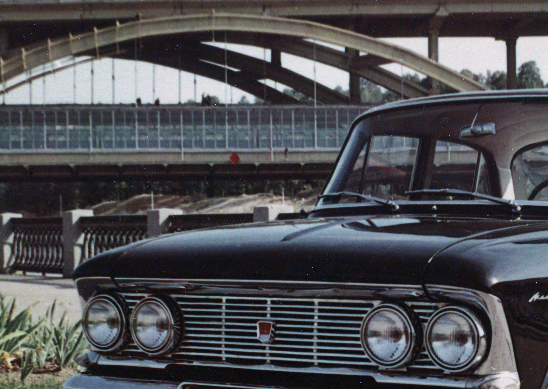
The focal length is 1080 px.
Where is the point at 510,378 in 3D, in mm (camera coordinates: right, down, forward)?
(805, 625, 3619)

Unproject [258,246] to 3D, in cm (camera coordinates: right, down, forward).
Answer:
(-6, 20, 413)

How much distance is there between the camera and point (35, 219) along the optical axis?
73.9ft

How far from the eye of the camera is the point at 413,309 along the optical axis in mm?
3731

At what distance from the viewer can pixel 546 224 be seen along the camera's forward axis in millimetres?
4378

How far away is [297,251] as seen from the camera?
13.1 feet

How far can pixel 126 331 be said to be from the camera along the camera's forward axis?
14.4 feet

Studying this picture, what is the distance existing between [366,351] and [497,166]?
68.3 inches

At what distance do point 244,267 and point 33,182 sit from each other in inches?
3049

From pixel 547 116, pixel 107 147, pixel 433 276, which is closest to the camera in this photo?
pixel 433 276

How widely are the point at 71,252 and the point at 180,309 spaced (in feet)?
57.2

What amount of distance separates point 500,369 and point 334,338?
610 mm

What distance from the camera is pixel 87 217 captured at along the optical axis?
70.0 feet

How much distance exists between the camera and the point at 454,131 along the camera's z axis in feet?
17.5

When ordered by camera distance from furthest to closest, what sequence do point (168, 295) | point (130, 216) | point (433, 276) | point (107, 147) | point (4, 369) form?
point (107, 147) > point (130, 216) > point (4, 369) > point (168, 295) > point (433, 276)

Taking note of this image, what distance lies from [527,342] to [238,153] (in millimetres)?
70251

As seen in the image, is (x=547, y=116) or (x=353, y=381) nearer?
(x=353, y=381)

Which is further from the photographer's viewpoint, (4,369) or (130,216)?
(130,216)

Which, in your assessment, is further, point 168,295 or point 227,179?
point 227,179

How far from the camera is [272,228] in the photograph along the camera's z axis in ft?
15.0

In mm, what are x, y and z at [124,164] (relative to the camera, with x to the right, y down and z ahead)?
(-9739, -1939, 72714)

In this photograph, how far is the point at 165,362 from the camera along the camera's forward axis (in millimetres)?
4230

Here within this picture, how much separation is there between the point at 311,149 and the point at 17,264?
52.8m
